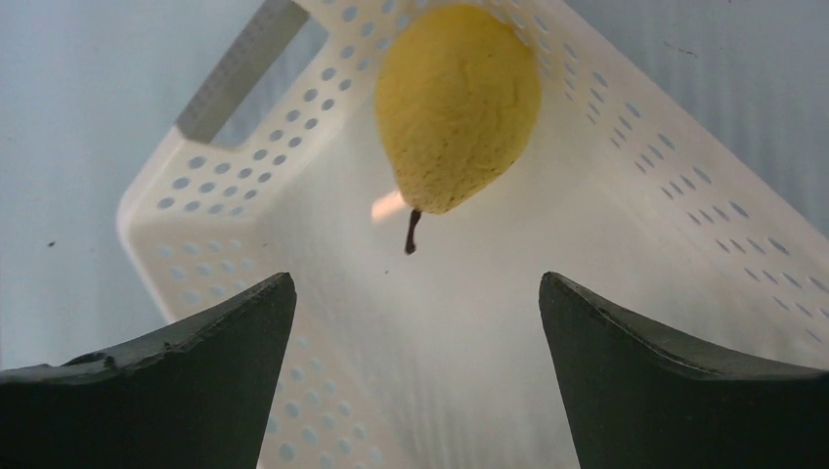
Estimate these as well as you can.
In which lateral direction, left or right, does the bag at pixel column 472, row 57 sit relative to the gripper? Not in frame
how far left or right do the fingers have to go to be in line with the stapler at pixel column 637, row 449 Stapler not visible
